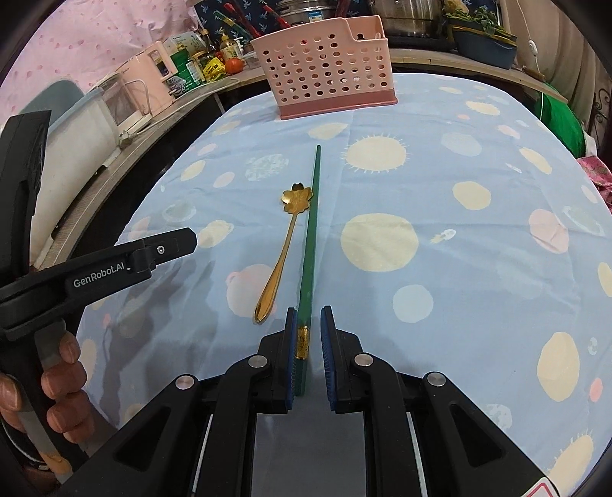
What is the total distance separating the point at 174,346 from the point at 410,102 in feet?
1.332

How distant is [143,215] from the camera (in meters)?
0.284

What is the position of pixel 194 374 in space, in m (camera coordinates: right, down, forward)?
(-0.078, 0.081, 0.135)

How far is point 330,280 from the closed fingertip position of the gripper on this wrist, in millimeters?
33

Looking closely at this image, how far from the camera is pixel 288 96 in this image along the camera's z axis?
0.971ft

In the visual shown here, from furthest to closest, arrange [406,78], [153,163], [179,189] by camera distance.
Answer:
[153,163]
[406,78]
[179,189]

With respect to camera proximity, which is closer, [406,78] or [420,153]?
[420,153]

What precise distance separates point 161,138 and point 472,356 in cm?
70.0

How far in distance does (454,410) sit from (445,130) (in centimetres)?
27.4

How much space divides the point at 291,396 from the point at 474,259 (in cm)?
13.6

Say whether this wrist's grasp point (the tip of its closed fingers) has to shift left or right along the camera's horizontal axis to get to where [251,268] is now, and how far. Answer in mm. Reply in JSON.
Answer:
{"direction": "left", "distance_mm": 43}

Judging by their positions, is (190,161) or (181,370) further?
(190,161)

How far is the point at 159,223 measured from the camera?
0.254 metres

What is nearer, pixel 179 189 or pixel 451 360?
pixel 451 360

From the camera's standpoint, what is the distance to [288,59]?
0.789ft

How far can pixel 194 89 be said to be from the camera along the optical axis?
55.0 cm

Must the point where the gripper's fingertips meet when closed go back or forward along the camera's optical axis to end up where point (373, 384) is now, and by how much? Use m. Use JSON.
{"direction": "back", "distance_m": 0.065}

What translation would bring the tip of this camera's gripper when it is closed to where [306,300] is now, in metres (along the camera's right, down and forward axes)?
(-0.002, -0.010, 0.014)

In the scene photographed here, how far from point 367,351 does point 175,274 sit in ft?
0.572

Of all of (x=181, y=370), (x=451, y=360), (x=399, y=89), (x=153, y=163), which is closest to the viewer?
(x=451, y=360)

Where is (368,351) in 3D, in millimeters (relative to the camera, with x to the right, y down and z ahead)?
(33, 51, 119)

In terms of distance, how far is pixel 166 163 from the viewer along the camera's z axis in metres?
0.530

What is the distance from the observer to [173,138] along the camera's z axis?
1.678ft

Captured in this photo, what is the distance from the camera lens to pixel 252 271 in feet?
0.562

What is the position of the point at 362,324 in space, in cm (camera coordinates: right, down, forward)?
(3.1, 3.8, 12.8)

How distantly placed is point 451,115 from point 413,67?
0.357m

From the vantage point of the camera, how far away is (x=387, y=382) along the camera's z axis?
65 millimetres
